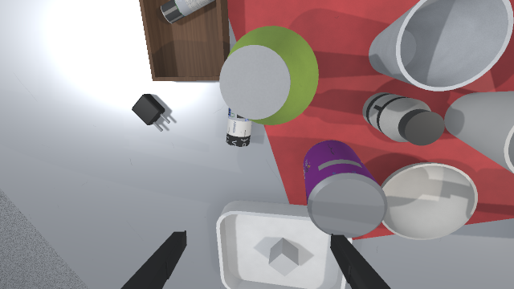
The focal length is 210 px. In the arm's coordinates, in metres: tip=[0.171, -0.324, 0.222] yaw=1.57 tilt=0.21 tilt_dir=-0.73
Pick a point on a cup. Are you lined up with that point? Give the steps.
Cup: pixel (443, 42)
Going straight down, the gripper lands at: (276, 151)
Error right in the image ≈ 0.157 m
Error up in the image ≈ 0.141 m
Image right, in the arm's axes = (cos(yaw), sin(yaw)) = (cos(1.57), sin(1.57)) = (0.001, 1.000)
Image up, in the arm's axes = (-sin(yaw), cos(yaw)) = (-1.000, 0.001)
Move = error right * image right + error up * image up = 0.157 * (0.001, 1.000) + 0.141 * (-1.000, 0.001) = (-0.141, 0.157) m
Goal = tip + move = (0.171, -0.324) + (-0.141, 0.157) = (0.030, -0.167) m
Distance to move = sqrt((-0.141)^2 + 0.157^2) = 0.211 m
Lined up (within 0.02 m)? 0.211 >= 0.02, so no
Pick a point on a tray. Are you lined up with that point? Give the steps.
Tray: pixel (257, 242)
Going straight down, the gripper lands at: (276, 151)
Error right in the image ≈ -0.026 m
Error up in the image ≈ -0.168 m
Image right, in the arm's axes = (cos(yaw), sin(yaw)) = (cos(1.57), sin(1.57)) = (0.001, 1.000)
Image up, in the arm's axes = (-sin(yaw), cos(yaw)) = (-1.000, 0.001)
Move = error right * image right + error up * image up = -0.026 * (0.001, 1.000) + (-0.168) * (-1.000, 0.001) = (0.168, -0.026) m
Goal = tip + move = (0.171, -0.324) + (0.168, -0.026) = (0.339, -0.350) m
Distance to move = sqrt(0.168^2 + (-0.026)^2) = 0.170 m
Lined up (within 0.02 m)? 0.170 >= 0.02, so no
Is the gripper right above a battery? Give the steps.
Battery: pixel (238, 130)
Going straight down, the gripper lands at: (276, 151)
Error right in the image ≈ -0.050 m
Error up in the image ≈ 0.039 m
Image right, in the arm's axes = (cos(yaw), sin(yaw)) = (cos(1.57), sin(1.57)) = (0.001, 1.000)
Image up, in the arm's axes = (-sin(yaw), cos(yaw)) = (-1.000, 0.001)
Move = error right * image right + error up * image up = -0.050 * (0.001, 1.000) + 0.039 * (-1.000, 0.001) = (-0.039, -0.050) m
Goal = tip + move = (0.171, -0.324) + (-0.039, -0.050) = (0.132, -0.374) m
Distance to move = sqrt((-0.039)^2 + (-0.050)^2) = 0.063 m
Lined up (within 0.02 m)? 0.063 >= 0.02, so no
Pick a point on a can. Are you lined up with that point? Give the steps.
Can: pixel (341, 191)
Going straight down, the gripper lands at: (276, 151)
Error right in the image ≈ 0.069 m
Error up in the image ≈ 0.007 m (measured parallel to the ground, though from here the point appears below the landing spot)
Image right, in the arm's axes = (cos(yaw), sin(yaw)) = (cos(1.57), sin(1.57)) = (0.001, 1.000)
Image up, in the arm's axes = (-sin(yaw), cos(yaw)) = (-1.000, 0.001)
Move = error right * image right + error up * image up = 0.069 * (0.001, 1.000) + 0.007 * (-1.000, 0.001) = (-0.007, 0.069) m
Goal = tip + move = (0.171, -0.324) + (-0.007, 0.069) = (0.164, -0.255) m
Distance to move = sqrt((-0.007)^2 + 0.069^2) = 0.069 m
Lined up (within 0.02 m)? 0.069 >= 0.02, so no
